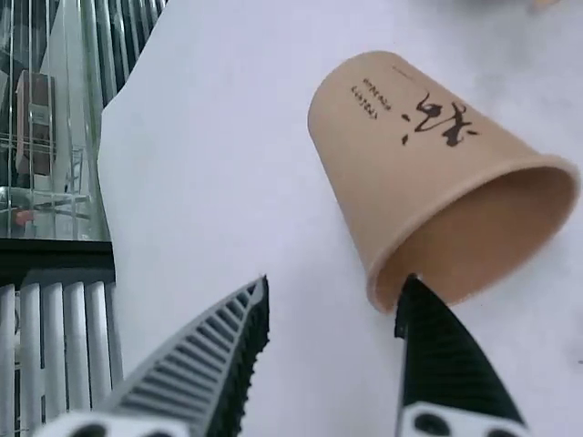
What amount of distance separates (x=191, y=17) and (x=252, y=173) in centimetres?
18.6

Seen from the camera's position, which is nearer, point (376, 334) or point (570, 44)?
point (570, 44)

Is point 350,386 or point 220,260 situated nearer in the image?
point 350,386

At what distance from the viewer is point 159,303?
41.6cm

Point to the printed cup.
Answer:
(428, 155)

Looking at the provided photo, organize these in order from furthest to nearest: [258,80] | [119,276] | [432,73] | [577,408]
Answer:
[119,276], [258,80], [432,73], [577,408]

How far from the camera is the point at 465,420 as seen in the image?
0.077 meters

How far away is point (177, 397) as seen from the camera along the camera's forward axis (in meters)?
0.085

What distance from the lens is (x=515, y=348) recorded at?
164 millimetres

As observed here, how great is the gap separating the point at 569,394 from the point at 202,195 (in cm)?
29.1

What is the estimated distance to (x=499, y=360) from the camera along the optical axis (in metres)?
0.168

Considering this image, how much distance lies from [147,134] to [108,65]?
26.2cm

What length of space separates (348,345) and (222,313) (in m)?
0.134

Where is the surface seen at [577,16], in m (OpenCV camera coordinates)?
(0.109, -0.078, 0.156)

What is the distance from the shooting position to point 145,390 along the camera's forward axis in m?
0.087

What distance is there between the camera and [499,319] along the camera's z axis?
0.170 meters

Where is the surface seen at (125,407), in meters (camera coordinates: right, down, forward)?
(-0.033, 0.037, 0.082)

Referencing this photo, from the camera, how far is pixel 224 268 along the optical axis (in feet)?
1.082
